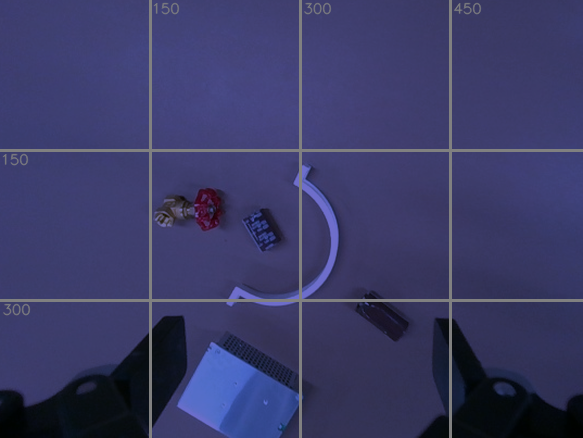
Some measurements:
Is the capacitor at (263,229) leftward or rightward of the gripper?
left
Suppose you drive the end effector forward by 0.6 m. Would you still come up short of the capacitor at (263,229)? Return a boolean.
False
